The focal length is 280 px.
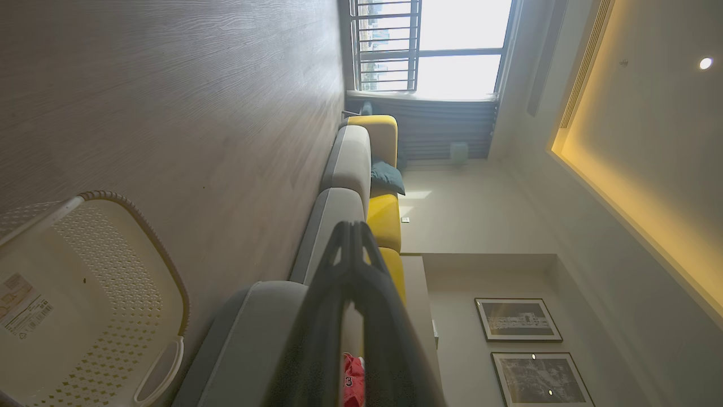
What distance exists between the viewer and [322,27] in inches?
84.87

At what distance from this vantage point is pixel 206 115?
757mm

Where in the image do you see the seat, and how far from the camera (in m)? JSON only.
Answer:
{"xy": [237, 333], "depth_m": 0.675}

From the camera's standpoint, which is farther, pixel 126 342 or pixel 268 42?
pixel 268 42

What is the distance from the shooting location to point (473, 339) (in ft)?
6.860

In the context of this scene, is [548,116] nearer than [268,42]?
No

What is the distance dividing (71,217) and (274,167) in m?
0.896

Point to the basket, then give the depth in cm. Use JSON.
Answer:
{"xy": [169, 293], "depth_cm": 46.7}

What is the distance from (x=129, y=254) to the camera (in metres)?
0.421

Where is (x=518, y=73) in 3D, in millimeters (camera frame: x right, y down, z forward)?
(1947, -1477, 3303)

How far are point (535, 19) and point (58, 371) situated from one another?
4.268 metres

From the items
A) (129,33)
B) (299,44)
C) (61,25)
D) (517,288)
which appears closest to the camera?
(61,25)

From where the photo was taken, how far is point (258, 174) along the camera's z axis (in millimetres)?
1085

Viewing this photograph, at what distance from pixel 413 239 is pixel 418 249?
0.415 feet

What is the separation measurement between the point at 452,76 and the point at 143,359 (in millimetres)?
4092

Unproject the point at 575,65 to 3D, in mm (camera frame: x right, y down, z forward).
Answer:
(2169, -1287, 2659)

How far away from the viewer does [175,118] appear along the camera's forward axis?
64.3 cm

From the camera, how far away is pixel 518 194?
3.197m

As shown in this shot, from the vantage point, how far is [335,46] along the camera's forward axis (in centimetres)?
271.4
